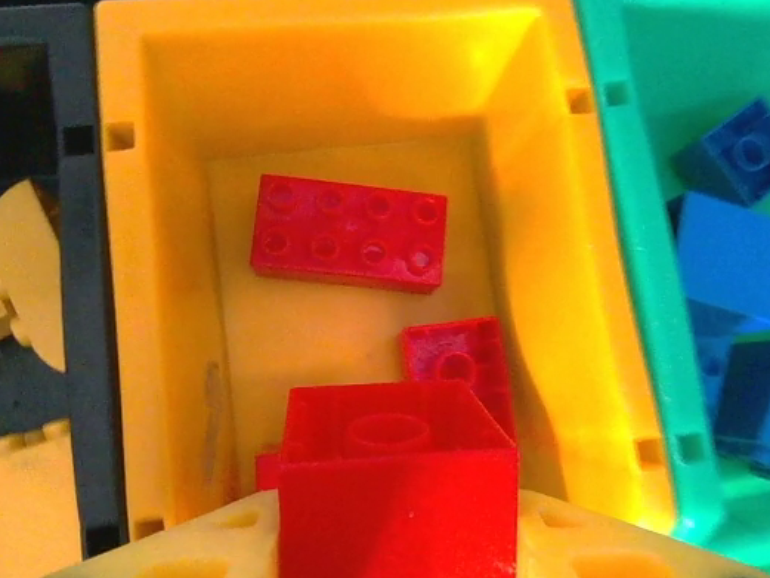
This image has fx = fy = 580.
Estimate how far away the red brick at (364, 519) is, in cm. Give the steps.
Physical size ≈ 3.0 cm
Endpoints: (280, 519), (516, 519)
Apparent size = 516 − 280 = 236 px
Depth = focal length × physical size / apparent size = 580 × 3.0 / 236 = 7.4 cm
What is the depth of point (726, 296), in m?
0.165
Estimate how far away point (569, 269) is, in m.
0.152
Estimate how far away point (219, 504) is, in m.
0.162
